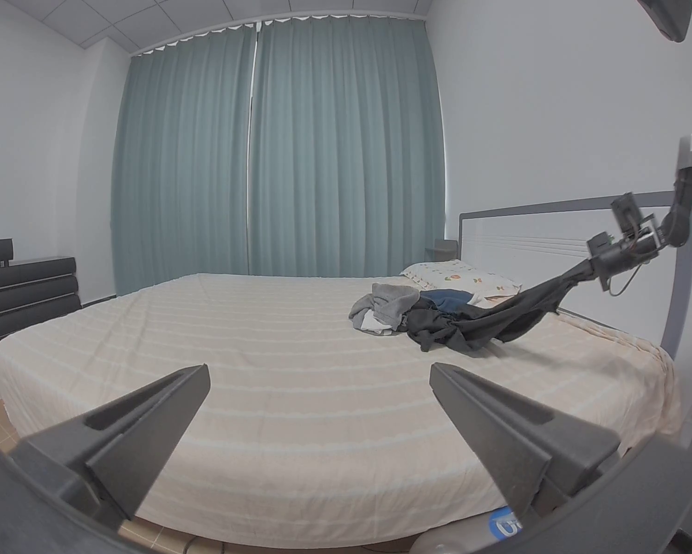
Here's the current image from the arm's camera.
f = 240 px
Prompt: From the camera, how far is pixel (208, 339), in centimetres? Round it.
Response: About 64 cm

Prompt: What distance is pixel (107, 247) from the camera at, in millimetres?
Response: About 1775 mm

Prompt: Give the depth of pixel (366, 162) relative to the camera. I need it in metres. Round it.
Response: About 1.86 m

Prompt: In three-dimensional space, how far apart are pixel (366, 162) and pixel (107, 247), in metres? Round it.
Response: About 2.73 m

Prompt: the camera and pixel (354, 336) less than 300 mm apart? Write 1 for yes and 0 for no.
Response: 0

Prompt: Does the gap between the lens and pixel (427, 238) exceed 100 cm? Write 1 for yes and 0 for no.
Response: 1

